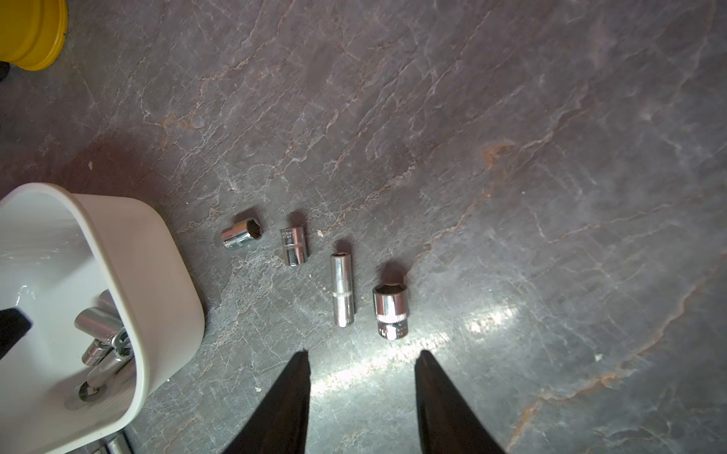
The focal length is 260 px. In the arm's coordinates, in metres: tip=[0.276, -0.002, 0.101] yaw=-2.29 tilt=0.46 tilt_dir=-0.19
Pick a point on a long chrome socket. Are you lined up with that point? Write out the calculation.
Long chrome socket: at (342, 290)
Spot straight below the gripper: (387, 299)
Gap right in the image ≈ -0.033 m
Gap up in the image ≈ 0.000 m
Image right, in the arm's axes = (cos(yaw), sin(yaw)) = (cos(-2.29), sin(-2.29)) = (-0.659, -0.752)
Image up, in the arm's axes = (-sin(yaw), cos(yaw)) = (0.752, -0.659)
Move = gap right * image right + gap up * image up = -0.033 * (-0.659, -0.752) + 0.000 * (0.752, -0.659) = (0.022, 0.025) m
Target = tip + move = (0.276, -0.002) + (0.022, 0.025) = (0.298, 0.023) m
Distance to move = sqrt(0.022^2 + 0.025^2) = 0.033 m
Lined up (within 0.02 m)? 0.033 >= 0.02, so no
